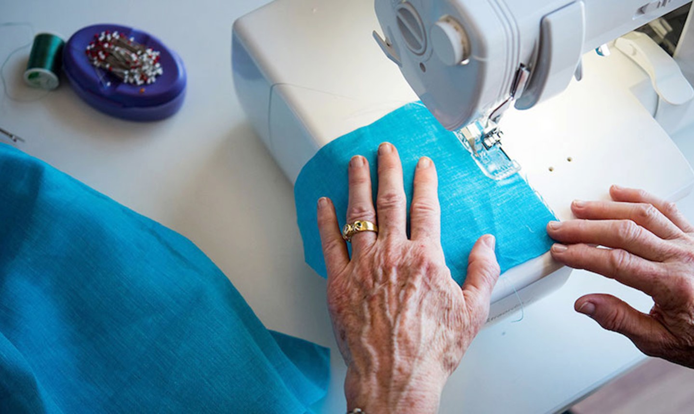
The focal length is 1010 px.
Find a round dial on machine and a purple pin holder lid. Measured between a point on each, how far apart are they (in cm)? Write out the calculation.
Round dial on machine: at (449, 41), depth ≈ 55.9 cm
Purple pin holder lid: at (118, 89), depth ≈ 79.5 cm
Gap across the image ≈ 23.8 cm
Depth gap = 79.5 - 55.9 = 23.6 cm
Straight-line distance = √(gap across the image² + depth gap²) = √(23.8² + 23.6²) = 33.5 cm
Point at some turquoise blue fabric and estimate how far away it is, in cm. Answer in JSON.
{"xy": [454, 190], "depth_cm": 65.3}
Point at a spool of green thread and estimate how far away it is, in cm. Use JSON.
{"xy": [44, 61], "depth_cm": 81.4}
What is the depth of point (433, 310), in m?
0.609
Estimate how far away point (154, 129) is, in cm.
82.5
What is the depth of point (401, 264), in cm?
62.0
